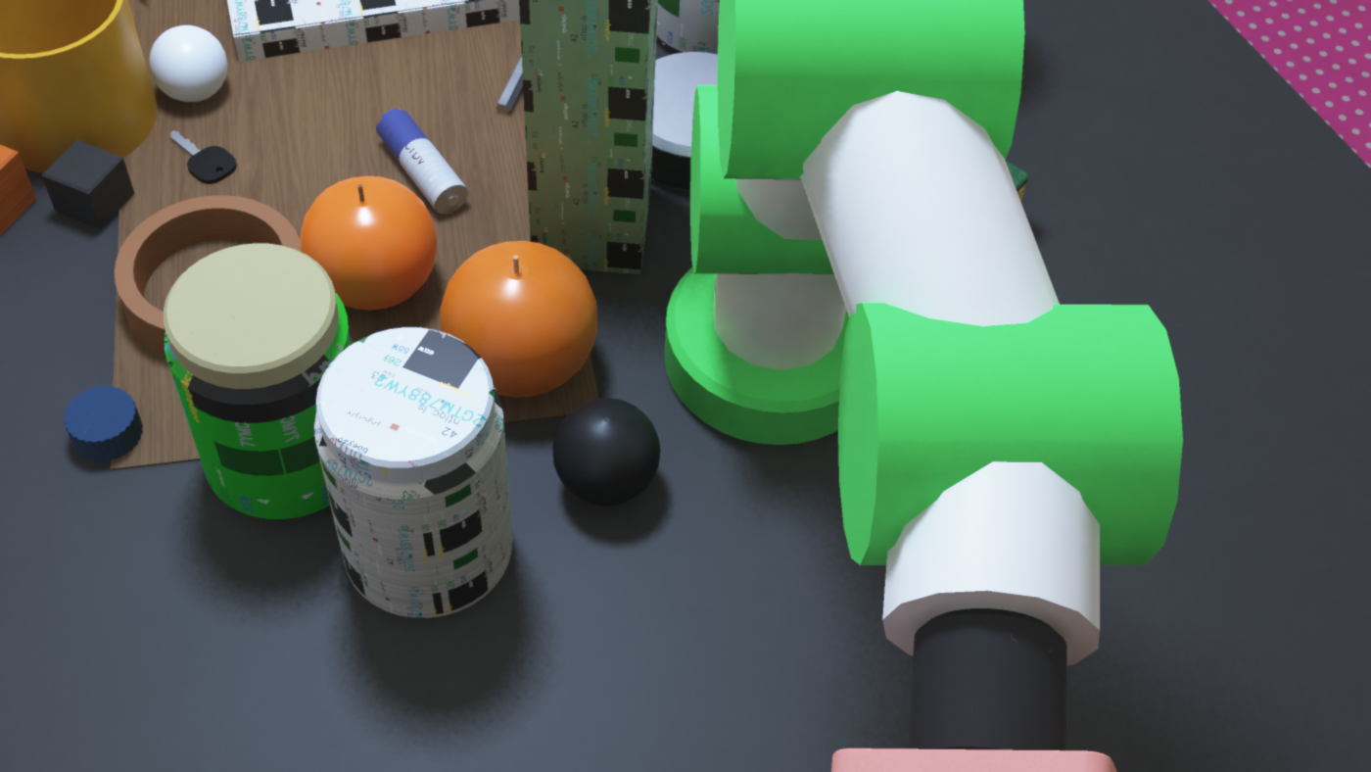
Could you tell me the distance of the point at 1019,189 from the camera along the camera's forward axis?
89.8 cm

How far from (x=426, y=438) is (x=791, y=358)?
0.693ft

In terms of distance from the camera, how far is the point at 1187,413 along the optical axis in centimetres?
85.5

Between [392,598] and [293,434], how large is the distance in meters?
0.086

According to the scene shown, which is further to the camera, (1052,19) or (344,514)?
(1052,19)

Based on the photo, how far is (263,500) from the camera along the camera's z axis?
0.771 metres

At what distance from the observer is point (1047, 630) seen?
0.487 meters

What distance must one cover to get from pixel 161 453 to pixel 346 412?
0.584ft

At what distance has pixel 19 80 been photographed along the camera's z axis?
0.865 meters

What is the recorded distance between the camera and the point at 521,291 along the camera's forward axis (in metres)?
0.791

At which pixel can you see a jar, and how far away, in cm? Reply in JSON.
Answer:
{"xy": [256, 372], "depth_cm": 70.1}

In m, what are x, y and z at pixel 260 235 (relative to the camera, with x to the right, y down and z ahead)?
(-0.227, -0.080, 0.887)

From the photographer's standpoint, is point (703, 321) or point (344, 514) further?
point (703, 321)

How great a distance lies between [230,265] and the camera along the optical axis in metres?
0.733

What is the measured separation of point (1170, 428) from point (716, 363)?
1.127ft

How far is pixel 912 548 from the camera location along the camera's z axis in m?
0.500

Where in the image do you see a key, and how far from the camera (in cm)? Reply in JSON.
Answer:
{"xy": [207, 161], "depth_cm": 92.7}

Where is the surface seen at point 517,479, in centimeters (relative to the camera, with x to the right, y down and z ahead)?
(-8.2, 4.6, 81.3)
